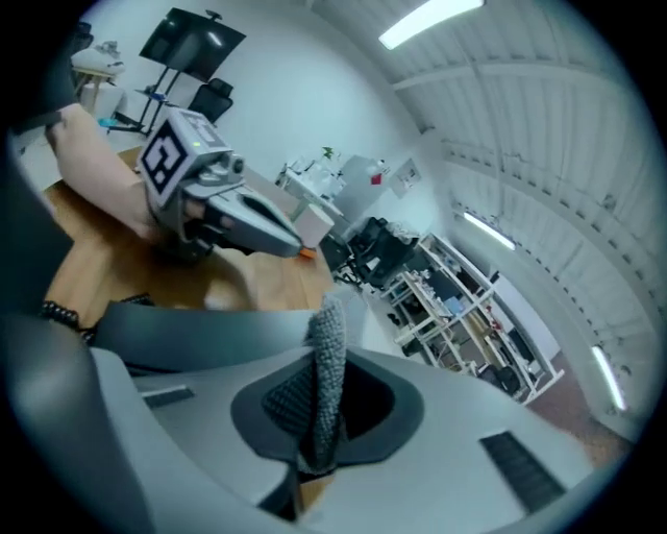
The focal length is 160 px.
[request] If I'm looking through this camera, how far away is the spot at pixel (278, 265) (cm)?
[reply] 32
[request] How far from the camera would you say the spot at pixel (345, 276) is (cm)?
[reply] 233
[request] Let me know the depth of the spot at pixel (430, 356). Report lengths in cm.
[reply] 236
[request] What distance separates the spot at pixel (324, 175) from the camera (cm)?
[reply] 137
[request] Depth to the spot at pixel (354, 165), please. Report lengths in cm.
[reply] 204
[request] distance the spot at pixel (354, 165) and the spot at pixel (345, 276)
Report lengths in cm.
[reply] 165
